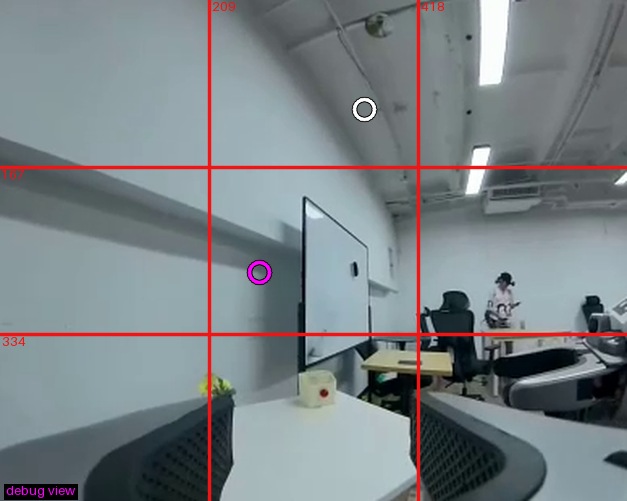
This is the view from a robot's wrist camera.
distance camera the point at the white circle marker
8.3 ft.
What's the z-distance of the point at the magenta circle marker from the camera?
4.6 ft from the camera.
